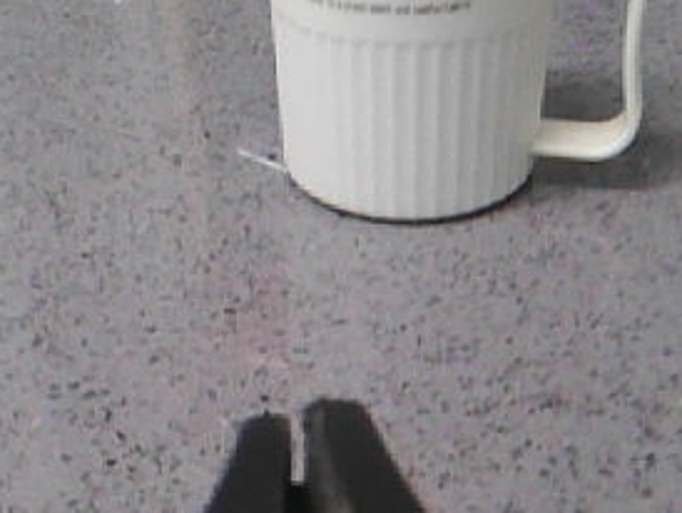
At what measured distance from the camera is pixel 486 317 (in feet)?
1.025

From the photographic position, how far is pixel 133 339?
305 mm

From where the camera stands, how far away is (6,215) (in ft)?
1.167

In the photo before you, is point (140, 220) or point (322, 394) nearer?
point (322, 394)

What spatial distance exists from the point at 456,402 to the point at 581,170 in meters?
0.119

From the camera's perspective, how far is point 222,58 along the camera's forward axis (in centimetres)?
45.0

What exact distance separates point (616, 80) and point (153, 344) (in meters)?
0.209

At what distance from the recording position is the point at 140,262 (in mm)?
334

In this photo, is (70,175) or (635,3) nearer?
(635,3)

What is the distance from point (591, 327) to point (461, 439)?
0.179 ft

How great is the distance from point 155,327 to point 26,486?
0.060 meters

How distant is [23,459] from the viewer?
26.8 centimetres

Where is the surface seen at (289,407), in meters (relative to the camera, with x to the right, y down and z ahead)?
(-0.012, 0.034, 0.284)

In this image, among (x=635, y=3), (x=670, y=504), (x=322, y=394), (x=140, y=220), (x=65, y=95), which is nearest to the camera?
(x=670, y=504)

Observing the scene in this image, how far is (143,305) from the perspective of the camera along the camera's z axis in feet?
1.040

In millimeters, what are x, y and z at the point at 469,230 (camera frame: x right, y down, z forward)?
(36, -8, 348)

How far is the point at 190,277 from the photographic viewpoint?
1.076ft

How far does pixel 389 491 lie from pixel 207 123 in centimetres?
31.8

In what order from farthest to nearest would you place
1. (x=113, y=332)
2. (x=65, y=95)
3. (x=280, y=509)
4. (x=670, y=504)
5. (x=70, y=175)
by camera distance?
(x=65, y=95)
(x=70, y=175)
(x=113, y=332)
(x=670, y=504)
(x=280, y=509)

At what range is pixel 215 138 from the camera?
39.6 cm

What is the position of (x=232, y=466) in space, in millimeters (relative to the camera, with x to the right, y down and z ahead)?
(-9, 17, 100)

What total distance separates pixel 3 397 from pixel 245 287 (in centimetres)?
7.0
